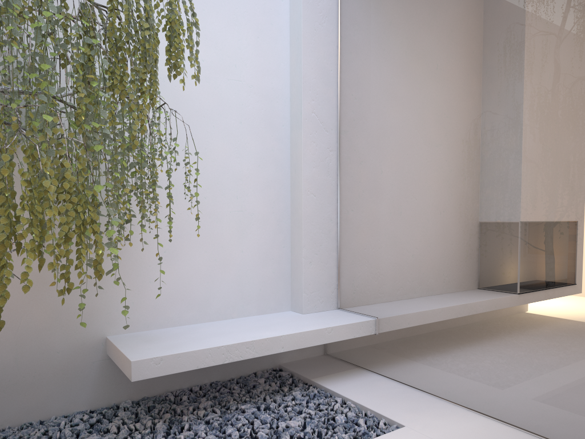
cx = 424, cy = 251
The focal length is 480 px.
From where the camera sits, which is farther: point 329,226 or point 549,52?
point 329,226

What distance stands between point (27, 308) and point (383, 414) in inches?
78.6

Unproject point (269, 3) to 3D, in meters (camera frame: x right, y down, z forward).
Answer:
(-1.14, -1.74, 3.36)

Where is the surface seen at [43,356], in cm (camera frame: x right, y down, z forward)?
(-209, 57, 263)

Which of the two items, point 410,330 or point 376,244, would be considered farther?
point 376,244

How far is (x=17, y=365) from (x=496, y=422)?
256 centimetres

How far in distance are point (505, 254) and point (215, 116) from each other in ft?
7.03

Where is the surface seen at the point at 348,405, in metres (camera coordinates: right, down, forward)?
(-0.44, 0.90, 2.81)

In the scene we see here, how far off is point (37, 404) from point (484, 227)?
102 inches

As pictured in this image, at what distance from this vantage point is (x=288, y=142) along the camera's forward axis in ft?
11.5

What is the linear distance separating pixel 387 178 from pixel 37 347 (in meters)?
2.16

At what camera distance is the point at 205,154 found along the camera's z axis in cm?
313

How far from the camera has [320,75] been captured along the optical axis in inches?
136

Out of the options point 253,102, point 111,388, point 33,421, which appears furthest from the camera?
point 253,102

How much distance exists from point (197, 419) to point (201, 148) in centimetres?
168

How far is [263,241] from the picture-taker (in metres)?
3.42

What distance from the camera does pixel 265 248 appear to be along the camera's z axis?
3.44 metres

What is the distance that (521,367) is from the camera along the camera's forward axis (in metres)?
2.39

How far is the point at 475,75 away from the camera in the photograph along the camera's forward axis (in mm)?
2555

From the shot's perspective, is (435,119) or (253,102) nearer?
(435,119)

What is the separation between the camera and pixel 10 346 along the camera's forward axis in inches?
99.8

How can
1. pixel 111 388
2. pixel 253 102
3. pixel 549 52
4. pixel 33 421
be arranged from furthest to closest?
1. pixel 253 102
2. pixel 111 388
3. pixel 33 421
4. pixel 549 52

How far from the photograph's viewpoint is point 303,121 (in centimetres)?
338
